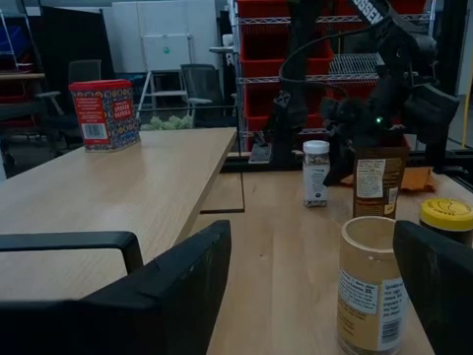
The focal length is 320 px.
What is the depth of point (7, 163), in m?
3.37
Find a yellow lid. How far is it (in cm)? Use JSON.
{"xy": [447, 213], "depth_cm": 29.3}
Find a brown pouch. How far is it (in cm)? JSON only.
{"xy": [379, 162], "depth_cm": 45.8}
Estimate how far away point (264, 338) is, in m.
0.30
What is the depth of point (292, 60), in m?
0.66
